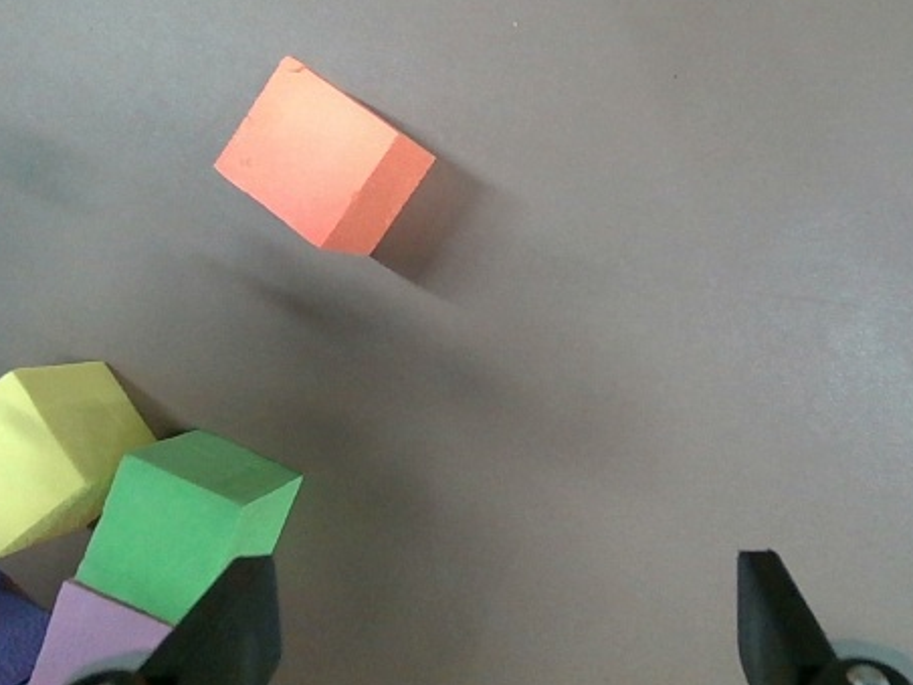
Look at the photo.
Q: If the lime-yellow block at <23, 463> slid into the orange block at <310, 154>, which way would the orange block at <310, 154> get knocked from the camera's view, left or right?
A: right
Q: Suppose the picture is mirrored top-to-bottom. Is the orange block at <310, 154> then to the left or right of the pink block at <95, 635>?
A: right
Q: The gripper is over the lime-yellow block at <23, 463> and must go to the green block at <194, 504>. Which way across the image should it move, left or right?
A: right
